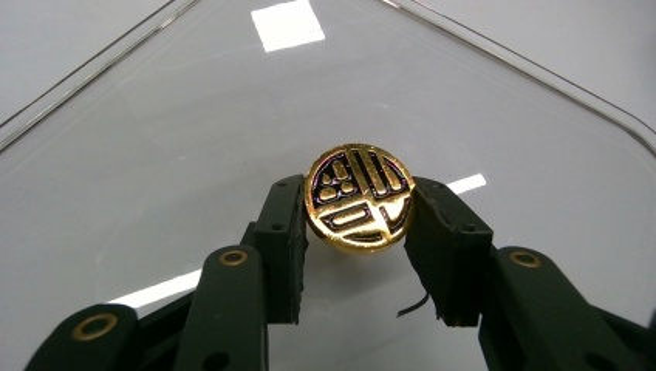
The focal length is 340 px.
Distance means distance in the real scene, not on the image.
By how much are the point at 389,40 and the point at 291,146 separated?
82mm

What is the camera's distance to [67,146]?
0.135m

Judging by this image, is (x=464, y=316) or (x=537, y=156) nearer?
(x=464, y=316)

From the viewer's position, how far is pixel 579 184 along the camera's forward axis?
152 mm

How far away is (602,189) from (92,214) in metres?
0.216

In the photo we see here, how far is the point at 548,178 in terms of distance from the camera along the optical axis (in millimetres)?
152

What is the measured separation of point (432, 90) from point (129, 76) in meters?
0.143

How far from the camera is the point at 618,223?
0.146 m

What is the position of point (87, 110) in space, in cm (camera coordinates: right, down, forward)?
(-10.3, -3.2, 14.2)

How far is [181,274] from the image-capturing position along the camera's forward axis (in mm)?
120

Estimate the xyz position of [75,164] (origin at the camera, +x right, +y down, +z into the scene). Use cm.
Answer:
(-10.1, -0.8, 13.2)

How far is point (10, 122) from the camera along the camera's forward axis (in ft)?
0.447

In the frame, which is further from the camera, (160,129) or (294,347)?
(160,129)

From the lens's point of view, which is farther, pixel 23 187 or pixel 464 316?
pixel 23 187

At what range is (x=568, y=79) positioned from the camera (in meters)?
0.178

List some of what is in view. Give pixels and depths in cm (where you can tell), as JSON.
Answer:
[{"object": "knob", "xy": [356, 186]}, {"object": "lid", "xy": [192, 130], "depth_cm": 14.3}]

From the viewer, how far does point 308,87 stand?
0.159 m

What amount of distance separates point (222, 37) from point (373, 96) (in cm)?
8.0
